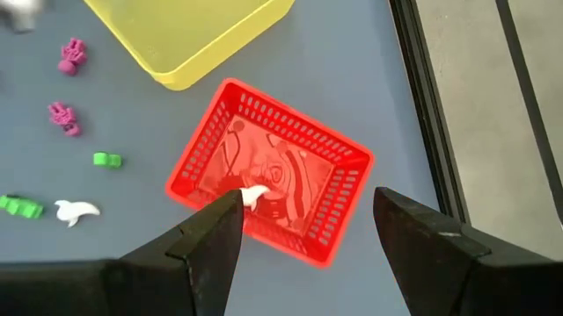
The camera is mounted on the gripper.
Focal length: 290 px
Q1. Align with the red basket seen at (259,145): left or right?
A1. With respect to the fingers, the red basket seen at (259,145) is located on the left.

Q2. Given the gripper's current pointing direction, how far ahead of the fingertips is the red basket seen at (259,145)?
A2. The remaining forward travel before the fingers are even with the red basket seen at (259,145) is 7.4 inches.

